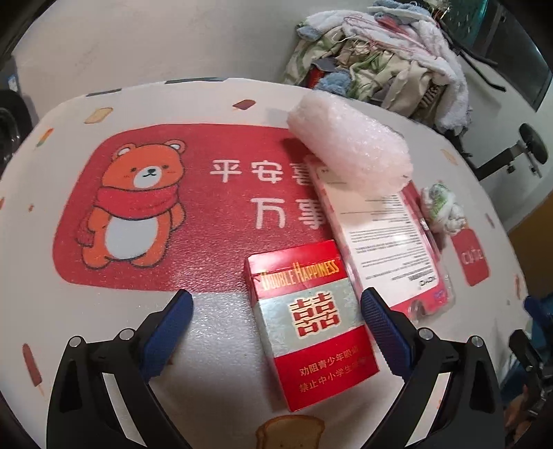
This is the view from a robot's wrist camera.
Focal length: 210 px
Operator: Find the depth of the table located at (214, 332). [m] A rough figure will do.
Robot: About 0.11 m
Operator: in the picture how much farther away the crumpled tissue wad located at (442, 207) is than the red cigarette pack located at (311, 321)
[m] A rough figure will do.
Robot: About 0.06 m
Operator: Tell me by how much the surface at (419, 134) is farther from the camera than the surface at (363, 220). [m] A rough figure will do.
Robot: About 0.18 m
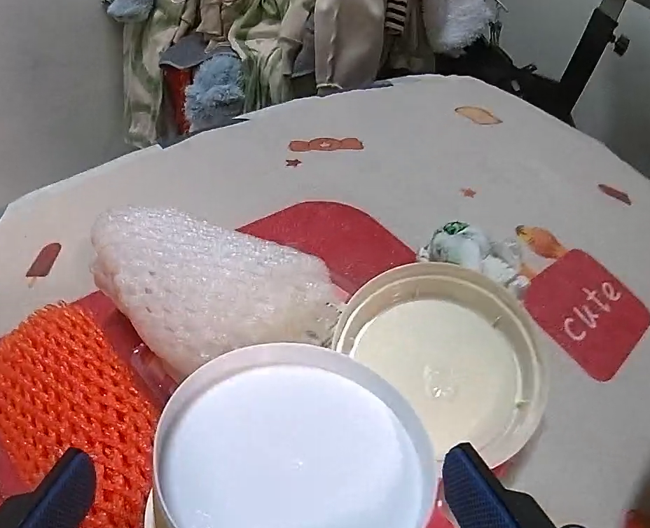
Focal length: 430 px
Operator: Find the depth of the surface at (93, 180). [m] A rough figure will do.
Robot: About 0.33 m
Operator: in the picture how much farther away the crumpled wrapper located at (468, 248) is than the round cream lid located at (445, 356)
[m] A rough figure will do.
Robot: About 0.03 m
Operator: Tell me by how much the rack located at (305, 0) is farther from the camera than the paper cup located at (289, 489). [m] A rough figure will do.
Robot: About 0.53 m
